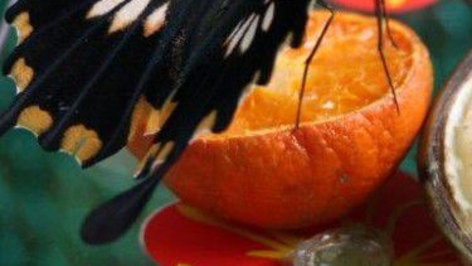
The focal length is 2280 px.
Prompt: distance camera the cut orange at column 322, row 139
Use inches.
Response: Approximately 17.0 in.

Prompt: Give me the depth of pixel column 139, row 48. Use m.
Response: Approximately 0.453 m.

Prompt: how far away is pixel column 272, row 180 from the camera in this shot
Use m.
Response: Approximately 0.435 m.

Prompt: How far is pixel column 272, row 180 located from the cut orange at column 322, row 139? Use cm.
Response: Approximately 1.3 cm.

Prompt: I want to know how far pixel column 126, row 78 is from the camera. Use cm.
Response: Approximately 44.8 cm.

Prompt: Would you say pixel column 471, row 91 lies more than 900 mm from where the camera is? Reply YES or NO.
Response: NO.

